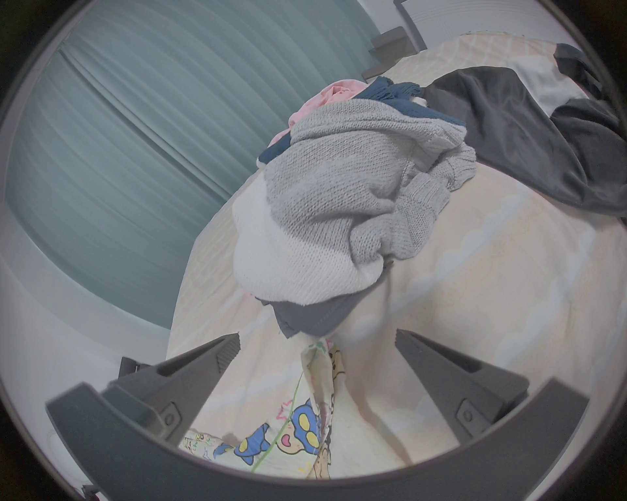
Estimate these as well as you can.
**What is the depth value of the spot at pixel column 375, row 378?**
10 centimetres.

**What is the depth value of the spot at pixel column 179, row 316?**
44 centimetres.

**What is the depth value of the spot at pixel column 333, row 118?**
13 centimetres.

**What is the depth value of the spot at pixel column 207, row 183?**
93 centimetres.

**What is the depth value of the spot at pixel column 332, row 159?**
12 centimetres.

**What is the depth value of the spot at pixel column 162, row 209?**
91 centimetres.

**Roughly how far is the spot at pixel column 333, row 118 from the spot at pixel column 375, row 378 in the actual scene?**
21 centimetres.

**Distance of the spot at pixel column 259, row 105 from the lens?**
80 centimetres.

